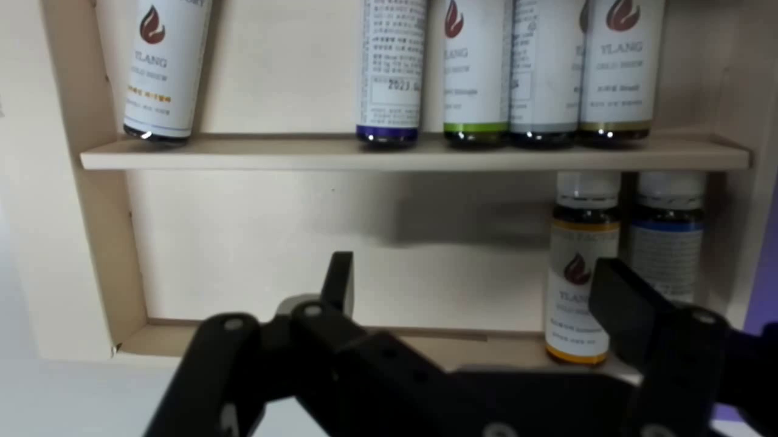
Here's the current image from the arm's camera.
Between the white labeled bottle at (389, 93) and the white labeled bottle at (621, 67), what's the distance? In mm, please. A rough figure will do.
77 mm.

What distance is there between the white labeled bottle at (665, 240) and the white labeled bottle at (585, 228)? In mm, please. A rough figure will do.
28 mm.

